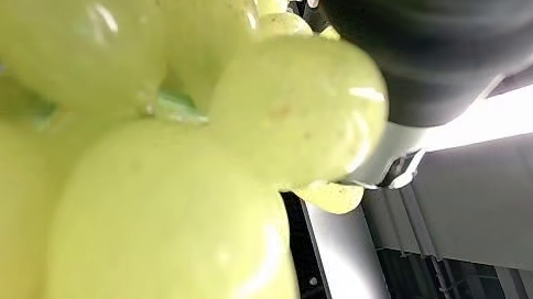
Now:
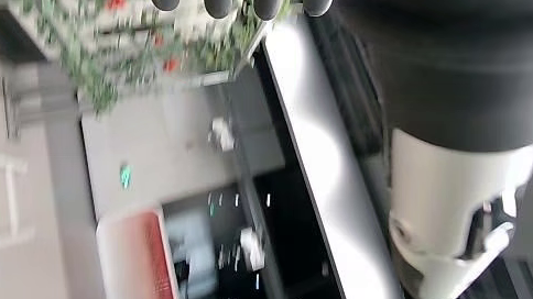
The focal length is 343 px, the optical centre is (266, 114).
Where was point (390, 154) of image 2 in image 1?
on the gripper
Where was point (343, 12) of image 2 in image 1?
on the gripper
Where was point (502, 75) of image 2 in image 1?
moved
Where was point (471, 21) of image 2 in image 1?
on the gripper
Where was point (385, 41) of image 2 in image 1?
on the gripper
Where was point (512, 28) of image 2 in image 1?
on the gripper
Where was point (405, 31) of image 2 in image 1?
on the gripper
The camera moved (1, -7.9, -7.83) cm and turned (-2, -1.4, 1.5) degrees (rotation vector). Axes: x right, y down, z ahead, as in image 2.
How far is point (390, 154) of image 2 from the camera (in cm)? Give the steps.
Same point in image 1: it moves with the camera, so can't triangulate
Depth by eye ~ 10.5 cm
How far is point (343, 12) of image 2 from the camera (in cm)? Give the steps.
Same point in image 1: it moves with the camera, so can't triangulate
Depth by eye ~ 8.3 cm
